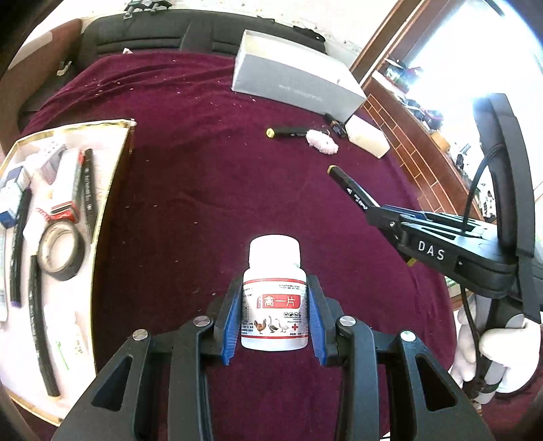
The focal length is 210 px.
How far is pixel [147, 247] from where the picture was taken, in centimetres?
16.7 centimetres.
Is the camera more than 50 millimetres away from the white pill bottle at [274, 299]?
Yes.
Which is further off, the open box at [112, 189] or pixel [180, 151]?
Pixel [180, 151] sits farther back.
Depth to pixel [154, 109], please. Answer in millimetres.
About 250 millimetres.
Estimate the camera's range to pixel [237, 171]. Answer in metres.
Approximately 0.248 metres.
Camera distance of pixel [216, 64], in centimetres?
Estimated at 38.3 centimetres.
